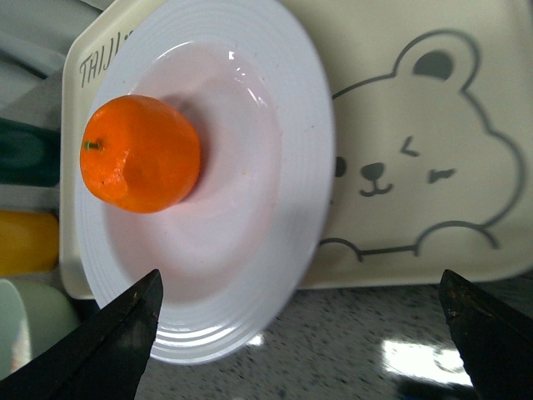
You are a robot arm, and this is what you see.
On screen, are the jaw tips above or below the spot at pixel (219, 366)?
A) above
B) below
A
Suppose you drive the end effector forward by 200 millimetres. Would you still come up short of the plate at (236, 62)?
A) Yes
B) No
B
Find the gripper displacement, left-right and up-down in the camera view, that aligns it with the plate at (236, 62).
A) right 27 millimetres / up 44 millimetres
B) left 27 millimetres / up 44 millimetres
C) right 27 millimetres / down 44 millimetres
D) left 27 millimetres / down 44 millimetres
B
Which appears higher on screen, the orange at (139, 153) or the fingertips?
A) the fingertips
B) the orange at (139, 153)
B
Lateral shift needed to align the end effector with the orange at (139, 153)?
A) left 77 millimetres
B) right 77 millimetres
A
